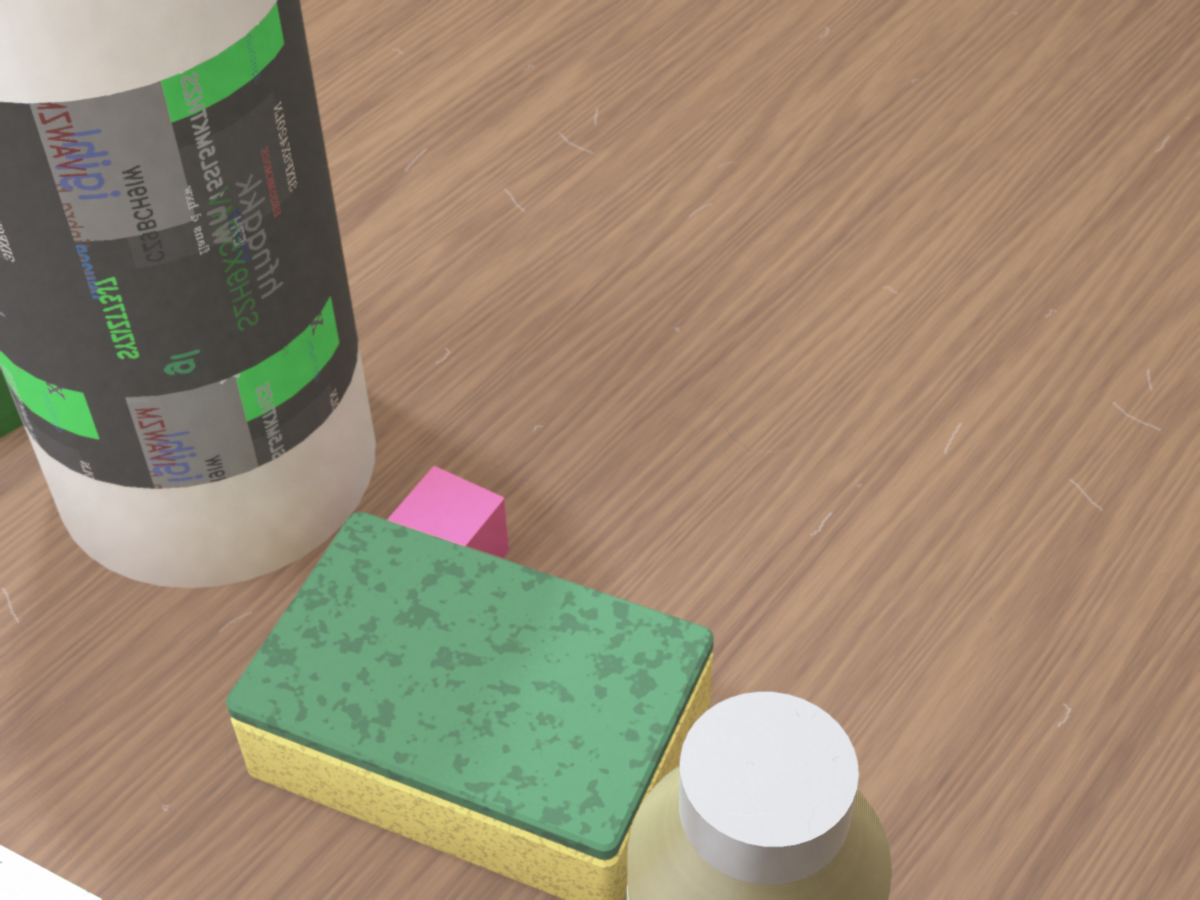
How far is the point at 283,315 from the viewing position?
1.298 feet

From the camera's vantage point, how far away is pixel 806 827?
0.281 m

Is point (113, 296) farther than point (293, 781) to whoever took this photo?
No

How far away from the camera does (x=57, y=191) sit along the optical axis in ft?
1.136

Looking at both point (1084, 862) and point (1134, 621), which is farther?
point (1134, 621)

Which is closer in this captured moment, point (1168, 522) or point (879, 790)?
point (879, 790)

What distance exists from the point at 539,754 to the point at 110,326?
133 millimetres

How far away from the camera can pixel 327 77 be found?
0.592 m

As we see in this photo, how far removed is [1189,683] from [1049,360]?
113mm

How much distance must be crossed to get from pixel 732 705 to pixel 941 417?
206mm

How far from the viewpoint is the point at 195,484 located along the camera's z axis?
416mm

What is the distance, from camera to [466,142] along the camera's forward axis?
0.567m

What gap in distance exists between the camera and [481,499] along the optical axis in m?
0.436

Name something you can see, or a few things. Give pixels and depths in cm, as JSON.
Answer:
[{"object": "sponge", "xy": [473, 705], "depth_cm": 38.3}]

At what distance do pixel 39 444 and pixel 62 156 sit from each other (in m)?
0.108

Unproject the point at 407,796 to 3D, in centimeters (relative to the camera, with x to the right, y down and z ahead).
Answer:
(-4.3, 7.7, 37.9)

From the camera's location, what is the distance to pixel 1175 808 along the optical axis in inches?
15.69

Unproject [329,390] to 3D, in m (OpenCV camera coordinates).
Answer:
(-0.067, -0.015, 0.427)
